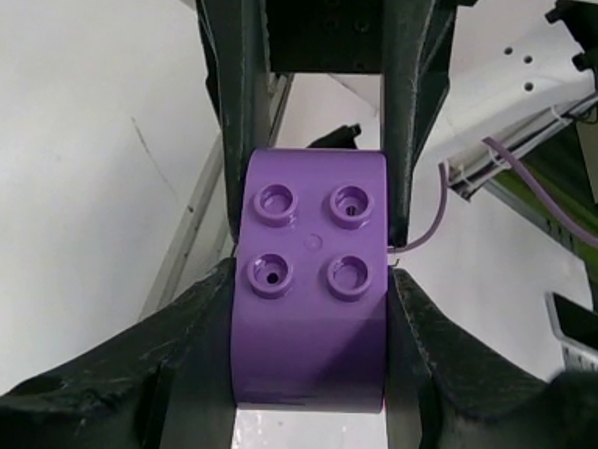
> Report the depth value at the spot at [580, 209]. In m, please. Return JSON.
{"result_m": 3.192}
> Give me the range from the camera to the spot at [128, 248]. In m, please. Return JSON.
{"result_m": 0.536}
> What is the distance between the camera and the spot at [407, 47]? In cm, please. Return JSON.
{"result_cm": 14.4}
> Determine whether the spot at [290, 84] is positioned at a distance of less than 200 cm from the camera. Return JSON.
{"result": true}
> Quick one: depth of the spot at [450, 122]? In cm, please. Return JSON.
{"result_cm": 49.2}
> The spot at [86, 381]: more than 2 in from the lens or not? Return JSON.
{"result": true}
